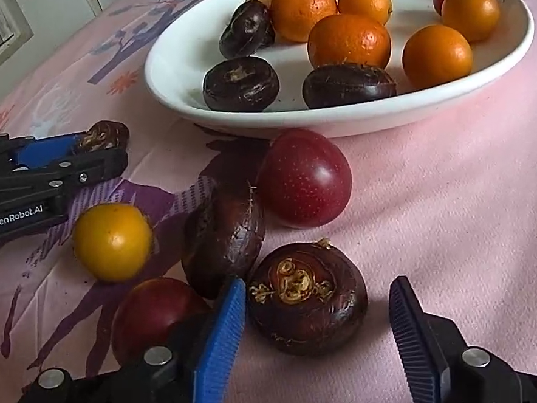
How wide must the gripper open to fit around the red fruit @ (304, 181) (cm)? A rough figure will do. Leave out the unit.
4
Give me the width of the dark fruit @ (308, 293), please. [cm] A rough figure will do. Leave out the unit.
4
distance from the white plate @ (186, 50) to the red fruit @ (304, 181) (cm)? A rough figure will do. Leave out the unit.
18
